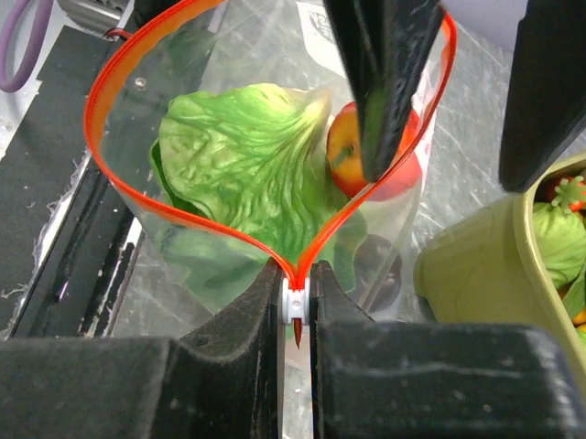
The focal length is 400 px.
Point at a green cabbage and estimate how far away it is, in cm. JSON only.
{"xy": [559, 229], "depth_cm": 38.7}
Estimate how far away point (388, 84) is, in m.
0.115
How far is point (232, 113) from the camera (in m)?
0.206
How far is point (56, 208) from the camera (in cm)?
31.3
